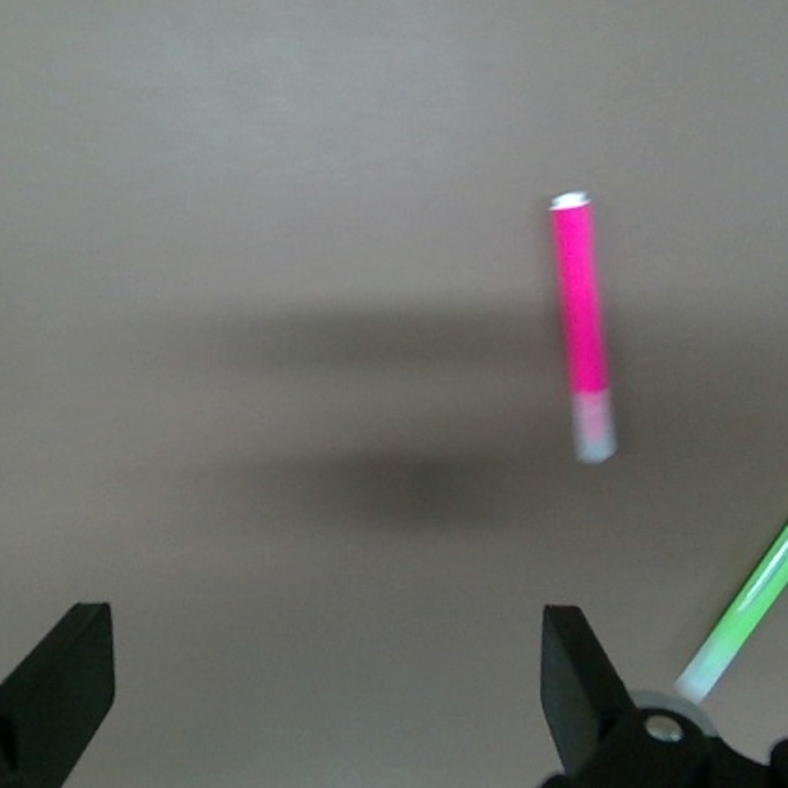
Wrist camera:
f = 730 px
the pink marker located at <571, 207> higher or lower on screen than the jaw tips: higher
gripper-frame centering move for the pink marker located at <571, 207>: 10 centimeters right and 11 centimeters up
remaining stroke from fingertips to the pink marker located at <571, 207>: 19 centimeters
